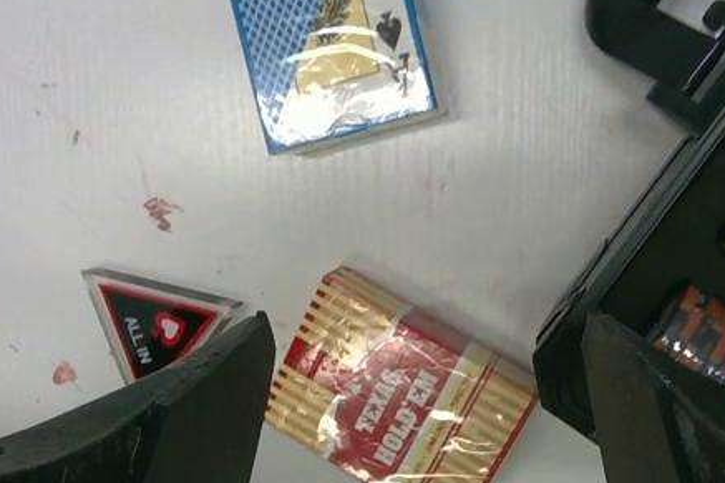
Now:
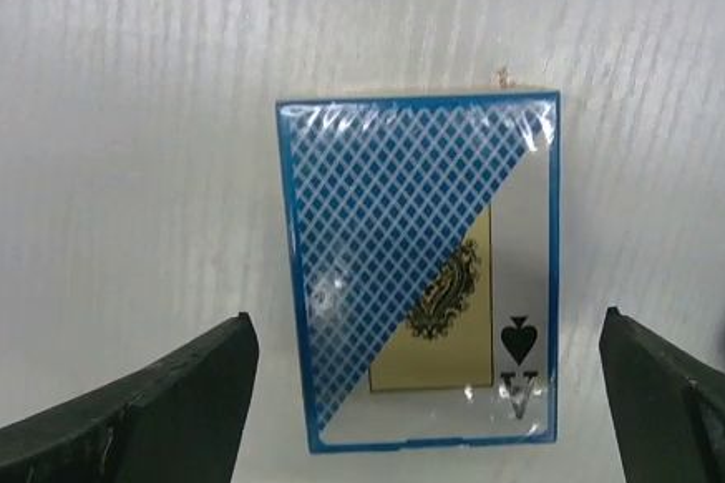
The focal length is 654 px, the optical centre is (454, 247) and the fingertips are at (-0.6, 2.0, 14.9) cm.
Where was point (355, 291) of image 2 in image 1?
[275, 21]
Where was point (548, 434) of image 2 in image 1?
[430, 103]
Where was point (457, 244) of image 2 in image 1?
out of view
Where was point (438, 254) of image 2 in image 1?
out of view
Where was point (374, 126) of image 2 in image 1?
out of view
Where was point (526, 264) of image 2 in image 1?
out of view
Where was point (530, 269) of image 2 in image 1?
out of view
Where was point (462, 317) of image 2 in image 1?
[347, 23]
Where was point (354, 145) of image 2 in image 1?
out of view
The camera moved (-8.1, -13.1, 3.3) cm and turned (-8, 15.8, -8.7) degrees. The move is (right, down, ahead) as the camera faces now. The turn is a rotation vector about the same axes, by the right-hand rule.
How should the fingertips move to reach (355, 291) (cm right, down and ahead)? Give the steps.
In image 1: (275, 21)
Lens distortion: small
With the camera's turn undone = (275, 21) rotated by (8, -15.8, 8.7) degrees = (92, -169)
Parallax in y = -169 − 291 = -460 px
Pixels from centre = -169 − 247 = -416 px
Depth = (focal length × move down − pixels from centre × move ahead) / parallax = (654 × (-13.1) − (-416) × 3.3) / (-460) = (-8567.4 − (-1372.8)) / (-460) = -7194.6 / (-460) = 15.6 cm
Right of the camera = (x − centre x) × depth / focal length = (355 − 454) × 15.6 / 654 = -2.4 cm
Down from the camera = (y − centre y) × depth / focal length = (291 − 247) × 15.6 / 654 = 1.0 cm
Offset = (right, down, depth) − fingertips = (-2.4, 1.0, 15.6) − (-0.6, 2.0, 14.9) = (-1.8, -1.0, 0.7) cm
If I closed now, would that point be between the fingertips? maybe
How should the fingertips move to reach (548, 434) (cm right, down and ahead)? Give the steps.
In image 1: (430, 103)
Lens distortion: small
With the camera's turn undone = (430, 103) rotated by (8, -15.8, 8.7) degrees = (270, -23)
Parallax in y = -23 − 434 = -457 px
Pixels from centre = -23 − 247 = -270 px
Depth = (focal length × move down − pixels from centre × move ahead) / parallax = (654 × (-13.1) − (-270) × 3.3) / (-457) = (-8567.4 − (-891)) / (-457) = -7676.4 / (-457) = 16.8 cm
Right of the camera = (x − centre x) × depth / focal length = (548 − 454) × 16.8 / 654 = 2.4 cm
Down from the camera = (y − centre y) × depth / focal length = (434 − 247) × 16.8 / 654 = 4.8 cm
Offset = (right, down, depth) − fingertips = (2.4, 4.8, 16.8) − (-0.6, 2.0, 14.9) = (3.0, 2.8, 1.9) cm
If I closed now, would that point be between the fingertips? no
